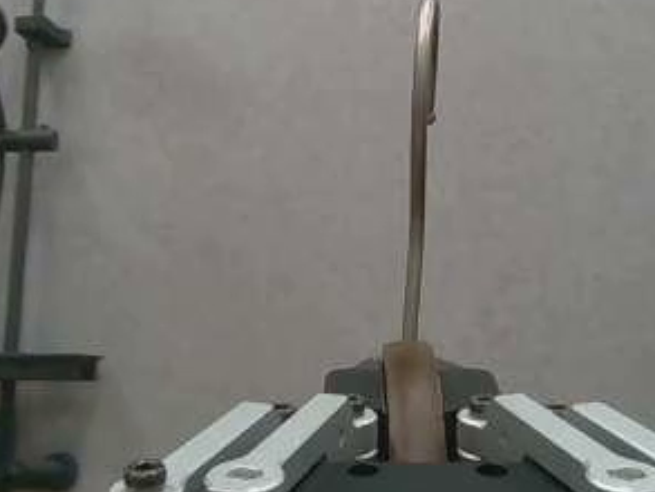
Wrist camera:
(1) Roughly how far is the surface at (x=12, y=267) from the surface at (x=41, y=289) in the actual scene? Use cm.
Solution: 7 centimetres.
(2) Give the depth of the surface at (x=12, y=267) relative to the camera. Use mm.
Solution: 1419 millimetres.
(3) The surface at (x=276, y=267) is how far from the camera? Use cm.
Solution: 143 centimetres.
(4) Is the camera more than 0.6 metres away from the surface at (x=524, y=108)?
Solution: Yep.
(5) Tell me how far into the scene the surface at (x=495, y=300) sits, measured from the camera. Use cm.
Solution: 138 centimetres.
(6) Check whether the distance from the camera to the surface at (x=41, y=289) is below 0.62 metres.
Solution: Nope.
